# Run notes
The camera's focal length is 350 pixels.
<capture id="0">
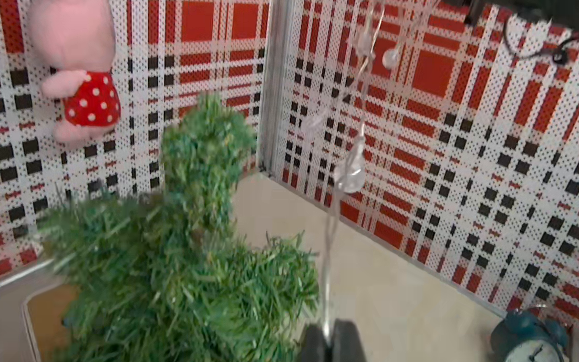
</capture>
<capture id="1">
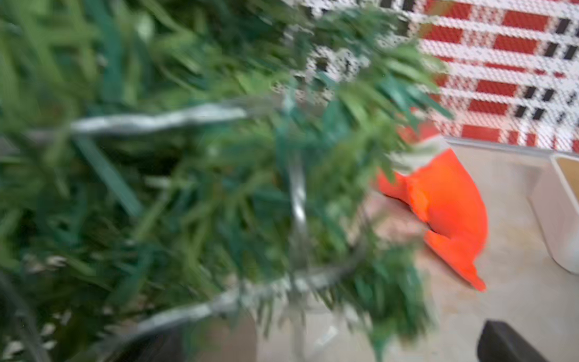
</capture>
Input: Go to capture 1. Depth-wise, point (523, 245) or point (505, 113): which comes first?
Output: Point (523, 245).
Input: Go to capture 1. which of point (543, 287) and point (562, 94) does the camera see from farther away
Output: Point (562, 94).
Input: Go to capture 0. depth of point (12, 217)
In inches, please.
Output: 23.7 inches.
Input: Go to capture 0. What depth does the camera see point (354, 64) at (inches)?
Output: 28.3 inches.
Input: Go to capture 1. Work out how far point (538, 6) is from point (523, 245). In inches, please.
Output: 12.3 inches.
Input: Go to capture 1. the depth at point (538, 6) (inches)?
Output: 17.1 inches.
